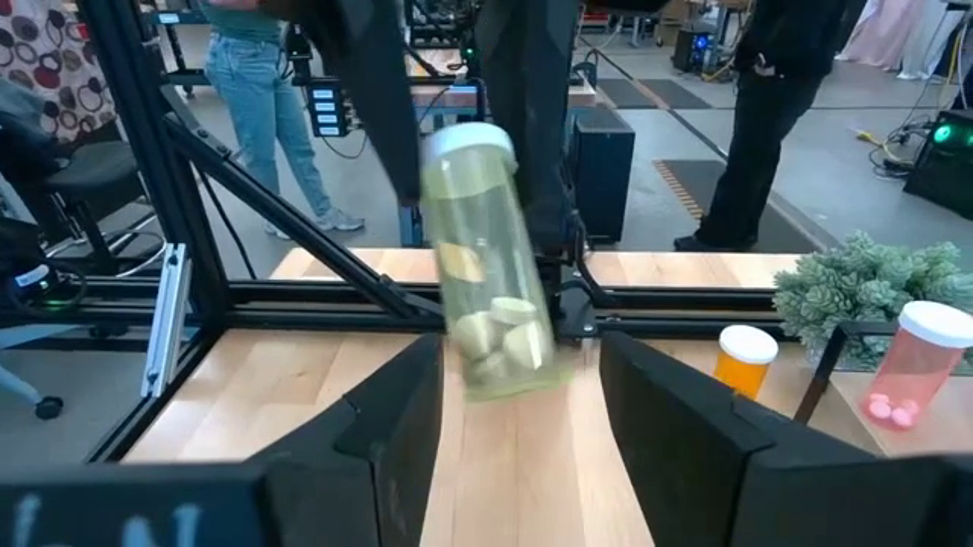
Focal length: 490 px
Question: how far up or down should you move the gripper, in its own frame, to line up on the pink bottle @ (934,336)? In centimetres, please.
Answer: Down 4.7 centimeters.

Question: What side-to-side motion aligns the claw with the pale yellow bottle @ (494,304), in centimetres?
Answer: Left 0.9 centimeters.

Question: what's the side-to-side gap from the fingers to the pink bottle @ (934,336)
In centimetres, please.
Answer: Right 18.5 centimeters.

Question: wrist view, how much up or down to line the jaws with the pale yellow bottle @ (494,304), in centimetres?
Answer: Up 1.0 centimeters.

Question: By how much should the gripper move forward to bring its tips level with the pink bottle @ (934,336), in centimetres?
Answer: Approx. 9.3 centimeters.

